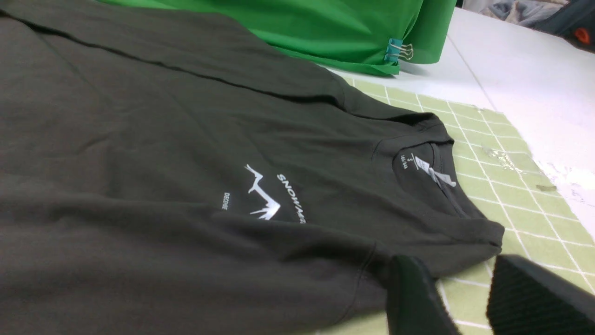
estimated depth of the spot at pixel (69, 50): 18.9 in
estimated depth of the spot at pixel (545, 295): 3.7 in
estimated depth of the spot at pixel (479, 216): 16.3 in
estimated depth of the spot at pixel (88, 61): 18.5 in
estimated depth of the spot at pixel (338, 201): 14.9 in
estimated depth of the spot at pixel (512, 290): 4.1 in
